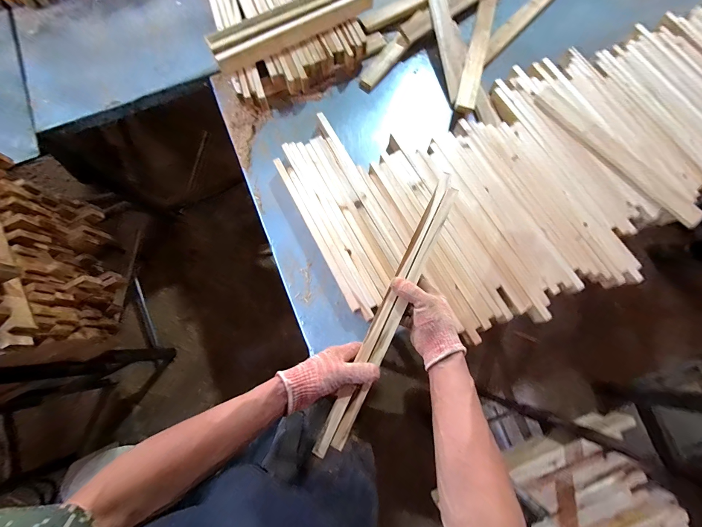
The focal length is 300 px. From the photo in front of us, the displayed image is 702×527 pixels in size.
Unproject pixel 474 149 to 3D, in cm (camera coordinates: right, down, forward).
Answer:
(33.1, -30.4, 80.0)

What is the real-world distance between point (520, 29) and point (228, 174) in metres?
1.243

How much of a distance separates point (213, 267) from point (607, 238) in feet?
4.822

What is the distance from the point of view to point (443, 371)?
418 millimetres

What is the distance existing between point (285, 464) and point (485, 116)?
3.139 ft

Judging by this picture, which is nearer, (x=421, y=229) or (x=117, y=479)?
(x=117, y=479)

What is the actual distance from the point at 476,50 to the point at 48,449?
218.8 centimetres

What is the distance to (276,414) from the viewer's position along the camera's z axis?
16.25 inches

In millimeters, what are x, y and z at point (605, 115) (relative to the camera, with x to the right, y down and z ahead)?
(688, -401, 809)

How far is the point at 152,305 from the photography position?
1.362 m

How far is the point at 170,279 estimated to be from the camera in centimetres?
141.8

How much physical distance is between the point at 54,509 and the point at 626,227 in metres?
1.095

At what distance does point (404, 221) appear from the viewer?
0.749 meters

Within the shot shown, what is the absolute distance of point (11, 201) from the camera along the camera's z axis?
75.1 centimetres

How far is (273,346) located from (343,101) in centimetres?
101.0

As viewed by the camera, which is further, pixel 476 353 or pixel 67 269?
pixel 476 353

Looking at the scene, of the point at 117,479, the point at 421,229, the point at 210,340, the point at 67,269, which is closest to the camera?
the point at 117,479

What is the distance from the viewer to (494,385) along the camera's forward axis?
1.317 m

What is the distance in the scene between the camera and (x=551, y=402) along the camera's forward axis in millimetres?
1417

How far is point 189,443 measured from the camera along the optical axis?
0.349 metres

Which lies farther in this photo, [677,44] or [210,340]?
[210,340]

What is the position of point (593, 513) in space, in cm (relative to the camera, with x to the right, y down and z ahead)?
(60.8, 62.7, 75.1)

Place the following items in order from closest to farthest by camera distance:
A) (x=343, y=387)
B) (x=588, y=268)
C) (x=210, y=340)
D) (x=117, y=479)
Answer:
(x=117, y=479) < (x=343, y=387) < (x=588, y=268) < (x=210, y=340)
